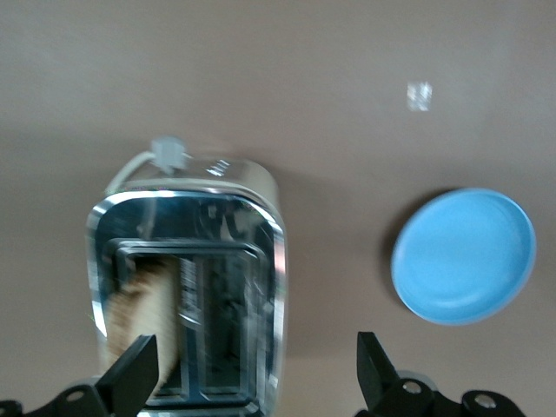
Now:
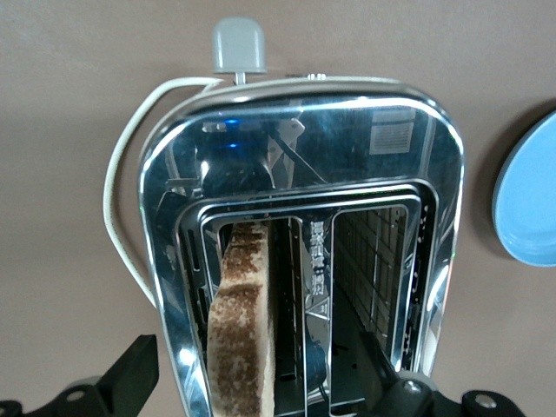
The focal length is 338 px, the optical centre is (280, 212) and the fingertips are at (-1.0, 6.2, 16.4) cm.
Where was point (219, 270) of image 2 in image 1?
[129, 281]
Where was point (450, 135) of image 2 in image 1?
[265, 220]
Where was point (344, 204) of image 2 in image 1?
[202, 252]
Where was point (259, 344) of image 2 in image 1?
[134, 323]
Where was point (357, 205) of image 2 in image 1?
[210, 253]
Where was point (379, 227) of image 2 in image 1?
[232, 270]
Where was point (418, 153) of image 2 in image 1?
[245, 228]
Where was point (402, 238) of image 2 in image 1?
[246, 278]
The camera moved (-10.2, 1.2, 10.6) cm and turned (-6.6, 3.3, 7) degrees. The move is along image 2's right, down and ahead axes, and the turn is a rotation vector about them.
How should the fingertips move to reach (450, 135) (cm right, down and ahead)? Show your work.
Same point in image 1: (265, 220)
Lens distortion: small
Without the rotation = (265, 220) rotated by (6.6, -3.3, -7) degrees = (244, 184)
Disparity in x = 244 − 450 = -206 px
Pixels from centre = 244 − 280 = -36 px
Depth = (focal length × move right − pixels from centre × move ahead) / disparity = (338 × (-10.2) − (-36) × 10.6) / (-206) = (-3447.6 − (-381.6)) / (-206) = -3066 / (-206) = 14.9 cm
Right of the camera = (x − centre x) × depth / focal length = (450 − 280) × 14.9 / 338 = 7.5 cm
Down from the camera = (y − centre y) × depth / focal length = (135 − 212) × 14.9 / 338 = -3.4 cm
From the fingertips = (right, down, depth) − fingertips = (7.5, -3.4, 14.9) − (-1.0, 6.2, 16.4) = (8.5, -9.6, -1.5) cm
Between the fingers? no
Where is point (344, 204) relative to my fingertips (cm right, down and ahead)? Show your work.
Same point in image 1: (202, 252)
Lens distortion: small
Without the rotation = (202, 252) rotated by (6.6, -3.3, -7) degrees = (185, 224)
Disparity in x = 185 − 344 = -159 px
Pixels from centre = 185 − 280 = -95 px
Depth = (focal length × move right − pixels from centre × move ahead) / disparity = (338 × (-10.2) − (-95) × 10.6) / (-159) = (-3447.6 − (-1007)) / (-159) = -2440.6 / (-159) = 15.3 cm
Right of the camera = (x − centre x) × depth / focal length = (344 − 280) × 15.3 / 338 = 2.9 cm
Down from the camera = (y − centre y) × depth / focal length = (204 − 212) × 15.3 / 338 = -0.4 cm
From the fingertips = (right, down, depth) − fingertips = (2.9, -0.4, 15.3) − (-1.0, 6.2, 16.4) = (3.9, -6.6, -1.1) cm
Between the fingers? no
